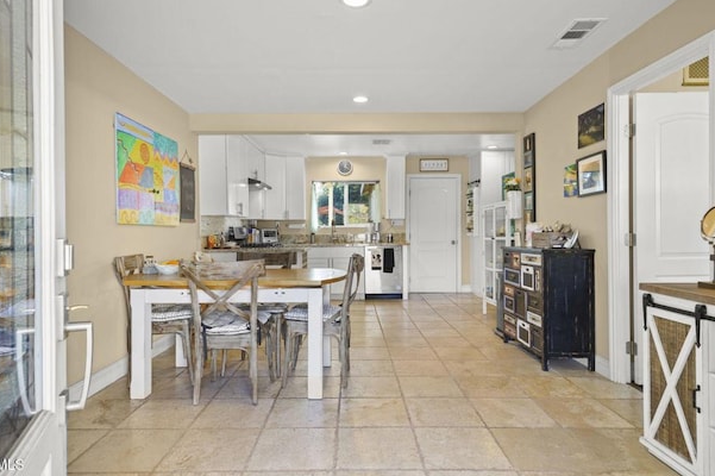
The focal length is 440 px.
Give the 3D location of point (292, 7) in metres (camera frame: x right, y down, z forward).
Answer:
(-0.38, -1.34, 2.53)

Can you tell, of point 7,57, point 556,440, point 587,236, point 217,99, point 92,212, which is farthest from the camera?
point 217,99

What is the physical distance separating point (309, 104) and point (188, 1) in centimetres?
201

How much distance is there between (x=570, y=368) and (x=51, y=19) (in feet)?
12.5

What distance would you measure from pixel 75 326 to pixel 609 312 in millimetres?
3336

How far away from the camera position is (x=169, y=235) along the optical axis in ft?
13.8

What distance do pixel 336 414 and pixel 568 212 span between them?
260 centimetres

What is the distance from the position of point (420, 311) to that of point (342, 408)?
11.1 feet

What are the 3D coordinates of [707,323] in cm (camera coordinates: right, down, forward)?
(143, 35, 180)

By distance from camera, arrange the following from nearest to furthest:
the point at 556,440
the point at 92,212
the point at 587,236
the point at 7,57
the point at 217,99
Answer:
the point at 7,57 < the point at 556,440 < the point at 92,212 < the point at 587,236 < the point at 217,99

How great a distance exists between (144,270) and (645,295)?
3.26 m

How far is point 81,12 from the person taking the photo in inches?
99.5

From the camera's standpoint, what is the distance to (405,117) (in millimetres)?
4741

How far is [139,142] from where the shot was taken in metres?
3.60

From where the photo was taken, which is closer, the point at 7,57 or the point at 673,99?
the point at 7,57

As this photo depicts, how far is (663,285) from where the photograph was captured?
6.85ft

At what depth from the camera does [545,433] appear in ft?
7.80

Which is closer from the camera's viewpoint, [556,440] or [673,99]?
[556,440]

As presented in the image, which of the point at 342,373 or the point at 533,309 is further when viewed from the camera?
the point at 533,309

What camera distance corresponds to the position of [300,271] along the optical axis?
3439 mm

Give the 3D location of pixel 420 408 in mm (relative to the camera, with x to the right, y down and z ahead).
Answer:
(388, 1052, 2702)

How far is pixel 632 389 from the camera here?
119 inches

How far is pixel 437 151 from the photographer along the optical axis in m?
7.26
